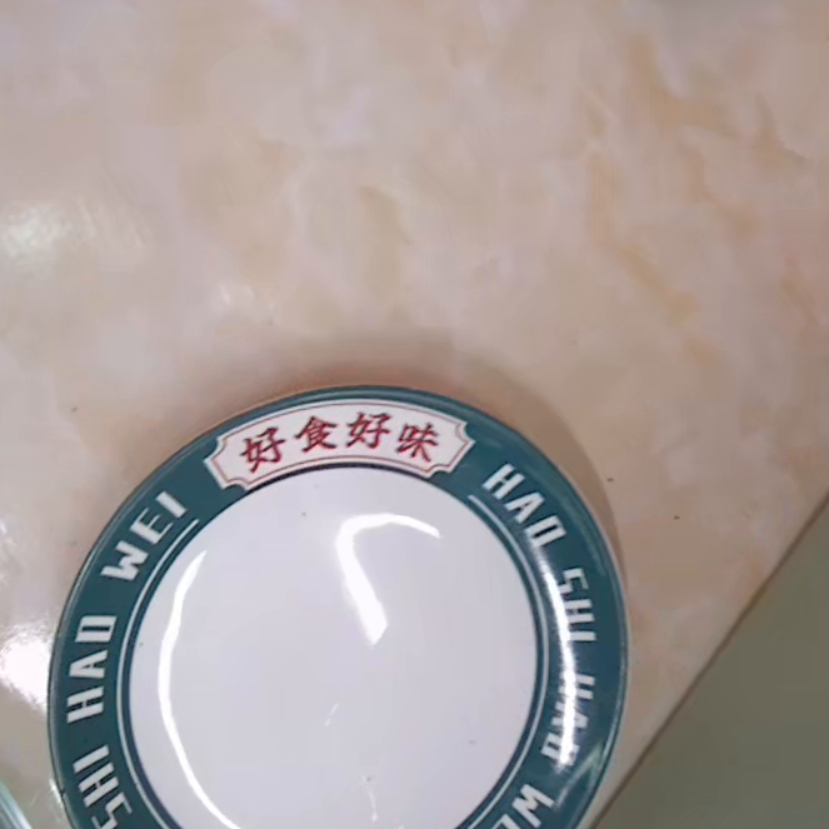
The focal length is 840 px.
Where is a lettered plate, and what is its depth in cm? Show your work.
Position in the image: (341, 644)
Endpoints: (51, 680), (624, 680)
Span in pixels = 624 − 51 = 573 px
Actual span ≈ 18.2 cm
Distance = focal length × actual span ÷ span in pixels = 840 × 18.2 ÷ 573 = 26.7 cm
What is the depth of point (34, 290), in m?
0.233
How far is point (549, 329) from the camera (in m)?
0.265
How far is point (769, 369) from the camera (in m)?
0.283
